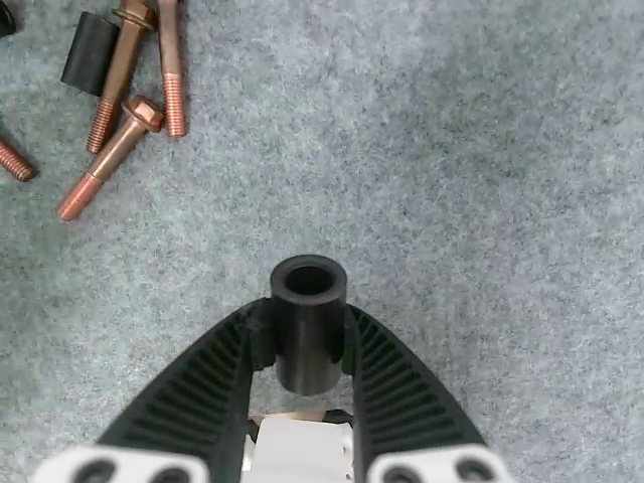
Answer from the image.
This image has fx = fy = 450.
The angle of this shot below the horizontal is 82°.
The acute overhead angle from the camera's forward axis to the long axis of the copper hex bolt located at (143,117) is 45°.
